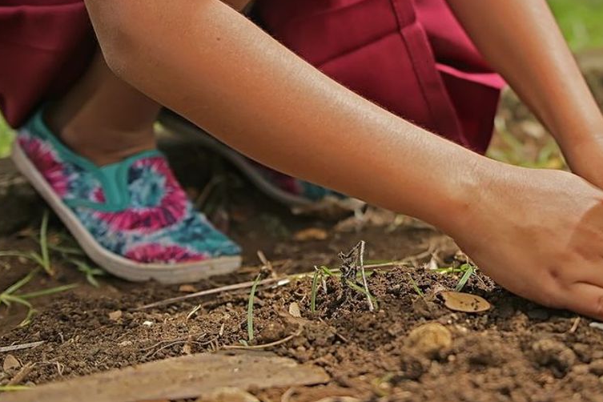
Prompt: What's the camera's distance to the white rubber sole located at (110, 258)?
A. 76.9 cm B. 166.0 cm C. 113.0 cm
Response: C. 113.0 cm

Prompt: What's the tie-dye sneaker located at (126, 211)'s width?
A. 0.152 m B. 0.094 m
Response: B. 0.094 m

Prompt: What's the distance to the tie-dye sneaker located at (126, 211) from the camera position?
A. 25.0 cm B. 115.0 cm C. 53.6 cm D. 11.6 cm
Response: B. 115.0 cm

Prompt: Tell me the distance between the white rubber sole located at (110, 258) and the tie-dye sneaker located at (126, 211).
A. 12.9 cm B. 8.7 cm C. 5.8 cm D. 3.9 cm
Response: D. 3.9 cm

